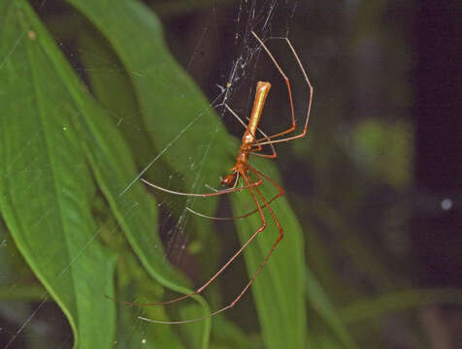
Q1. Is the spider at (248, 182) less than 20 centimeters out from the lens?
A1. yes

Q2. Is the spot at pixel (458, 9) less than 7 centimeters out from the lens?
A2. no

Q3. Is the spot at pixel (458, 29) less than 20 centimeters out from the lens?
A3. yes

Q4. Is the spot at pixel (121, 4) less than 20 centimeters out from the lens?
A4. yes

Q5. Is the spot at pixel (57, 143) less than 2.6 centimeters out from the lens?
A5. no

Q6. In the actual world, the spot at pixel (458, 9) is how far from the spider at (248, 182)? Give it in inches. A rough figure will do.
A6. approx. 2 inches

